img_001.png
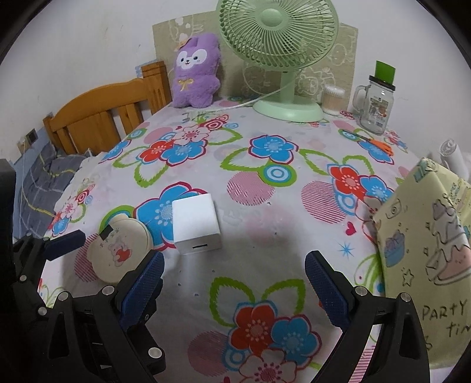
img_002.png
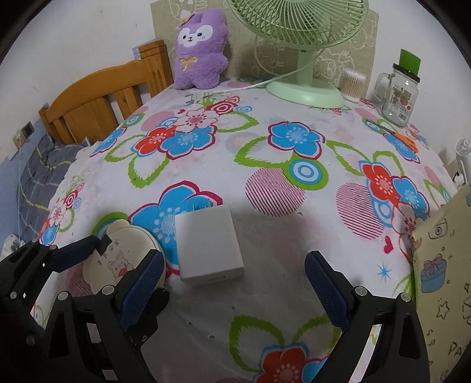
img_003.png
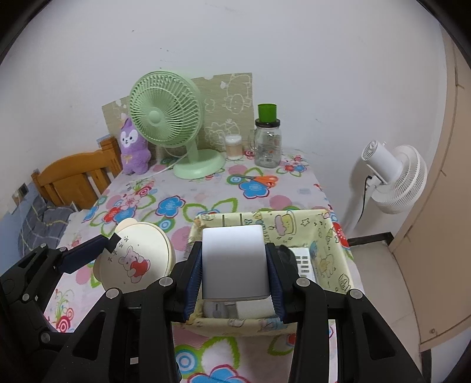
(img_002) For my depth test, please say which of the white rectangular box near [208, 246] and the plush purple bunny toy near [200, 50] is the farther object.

It would be the plush purple bunny toy.

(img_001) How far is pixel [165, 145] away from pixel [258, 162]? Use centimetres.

roughly 16.4 centimetres

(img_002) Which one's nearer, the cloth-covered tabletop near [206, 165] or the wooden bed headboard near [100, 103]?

Going with the cloth-covered tabletop.

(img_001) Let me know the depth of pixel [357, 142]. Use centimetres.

28.3 centimetres.

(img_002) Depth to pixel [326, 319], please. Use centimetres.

Roughly 9.0 centimetres.

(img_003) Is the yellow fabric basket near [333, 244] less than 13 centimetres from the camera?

no

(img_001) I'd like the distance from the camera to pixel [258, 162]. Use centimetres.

Estimated at 23.6 centimetres.

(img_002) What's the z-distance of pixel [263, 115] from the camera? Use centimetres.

Estimated at 24.7 centimetres.

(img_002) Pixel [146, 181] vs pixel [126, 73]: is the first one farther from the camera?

no

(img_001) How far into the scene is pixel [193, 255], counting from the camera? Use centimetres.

Estimated at 15.1 centimetres.

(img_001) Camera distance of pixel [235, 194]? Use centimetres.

I'd estimate 19.8 centimetres.

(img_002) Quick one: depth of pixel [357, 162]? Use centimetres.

It's roughly 17.8 centimetres from the lens.

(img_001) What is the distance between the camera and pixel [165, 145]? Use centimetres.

I'd say 28.6 centimetres.

